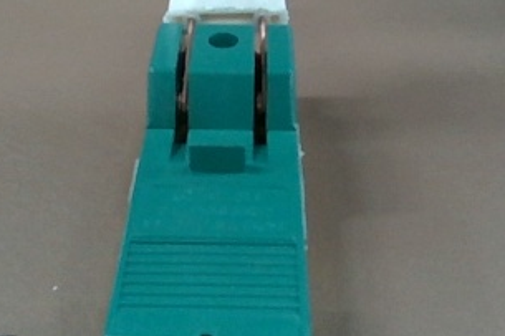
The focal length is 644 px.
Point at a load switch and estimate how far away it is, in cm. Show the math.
Position in the image: (211, 230)
Edges: (131, 192), (304, 192)
Size in the image = 304 - 131 = 173 px
True size: about 4.4 cm
Depth = focal length * true size / size in the image = 644 * 4.4 / 173 = 16.4 cm
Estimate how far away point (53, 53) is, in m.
0.273
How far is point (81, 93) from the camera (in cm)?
25.1
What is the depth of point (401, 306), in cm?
17.4
